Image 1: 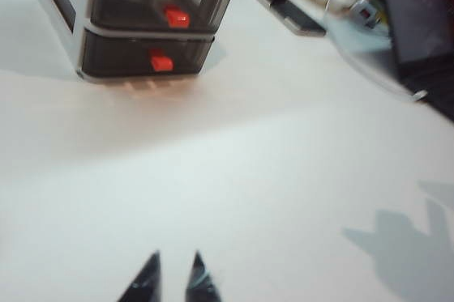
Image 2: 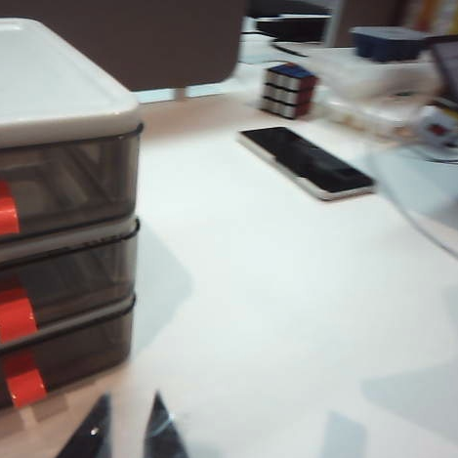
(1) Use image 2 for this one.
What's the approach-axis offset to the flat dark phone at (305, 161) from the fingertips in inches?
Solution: 16.2 inches
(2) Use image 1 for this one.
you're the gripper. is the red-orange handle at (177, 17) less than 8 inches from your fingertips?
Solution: Nope
